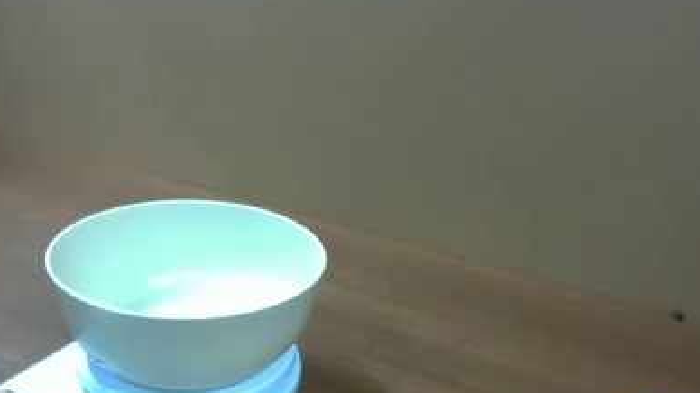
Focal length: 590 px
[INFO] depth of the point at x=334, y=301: 52 centimetres
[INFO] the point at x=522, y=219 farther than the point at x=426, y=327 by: 11 centimetres
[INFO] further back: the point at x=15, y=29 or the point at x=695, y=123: The point at x=15, y=29
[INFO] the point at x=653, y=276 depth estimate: 57 centimetres
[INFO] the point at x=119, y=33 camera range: 75 centimetres
